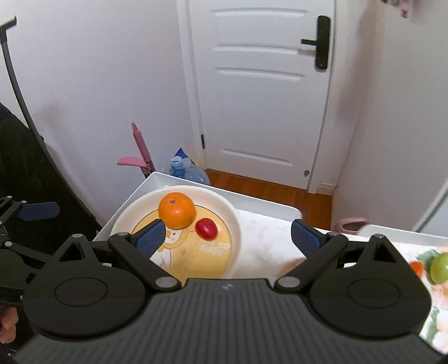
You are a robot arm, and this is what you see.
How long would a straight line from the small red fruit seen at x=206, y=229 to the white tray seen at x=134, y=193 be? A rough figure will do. The vector from the small red fruit seen at x=206, y=229 to the white tray seen at x=134, y=193 has a length of 15 cm.
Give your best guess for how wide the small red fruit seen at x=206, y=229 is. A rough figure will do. The real width of the small red fruit seen at x=206, y=229 is roughly 3 cm.
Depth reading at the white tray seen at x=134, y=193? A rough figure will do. From where the picture was taken, the white tray seen at x=134, y=193 is about 34 cm away.
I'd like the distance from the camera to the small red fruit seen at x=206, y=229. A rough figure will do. The estimated depth of the small red fruit seen at x=206, y=229 from the camera is 30 cm.
